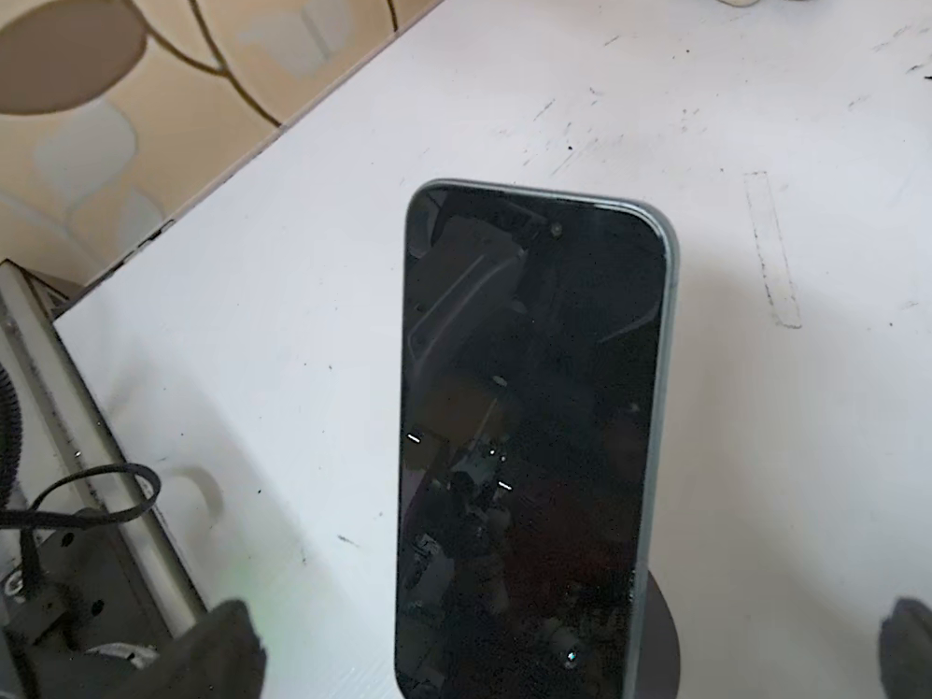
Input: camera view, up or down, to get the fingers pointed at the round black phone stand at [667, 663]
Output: Down.
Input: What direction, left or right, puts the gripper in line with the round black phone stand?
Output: Right, I think.
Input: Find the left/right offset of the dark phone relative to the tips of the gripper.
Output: Best guess: 0.010 m left.
